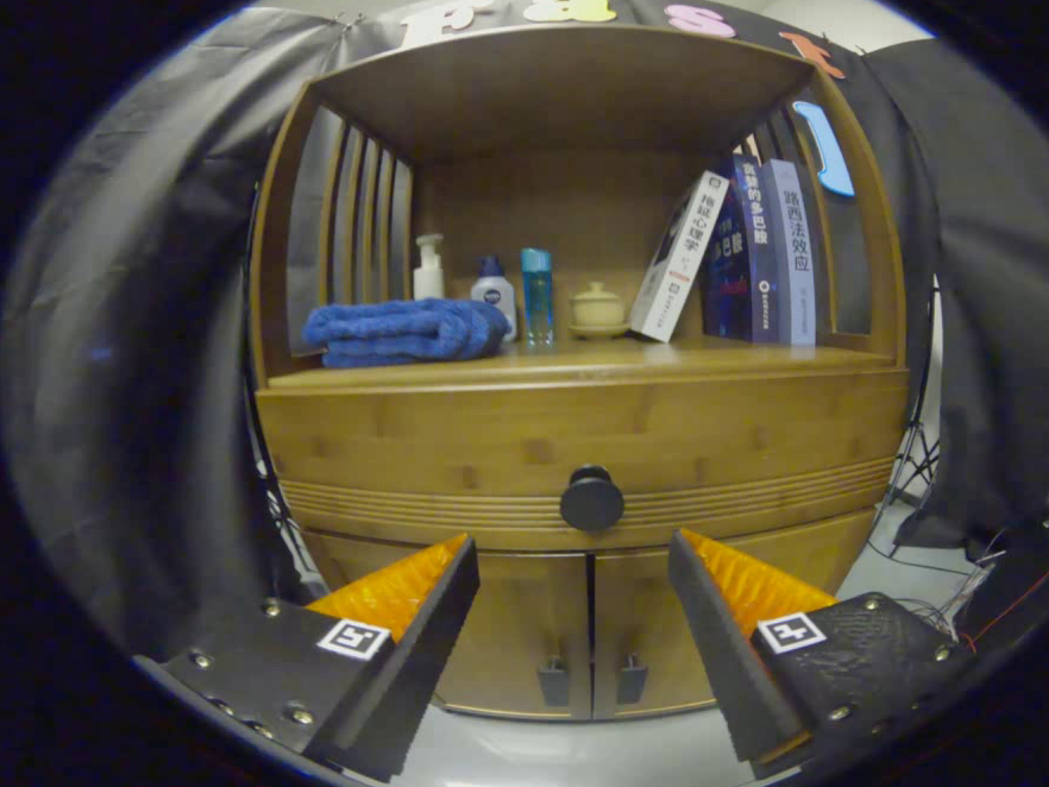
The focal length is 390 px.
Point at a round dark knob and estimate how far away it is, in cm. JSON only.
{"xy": [591, 497], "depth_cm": 23.4}
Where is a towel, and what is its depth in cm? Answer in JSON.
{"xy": [427, 331], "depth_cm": 30.4}
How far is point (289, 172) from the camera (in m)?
0.23
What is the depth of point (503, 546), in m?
0.27
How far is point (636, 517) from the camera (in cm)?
26.5
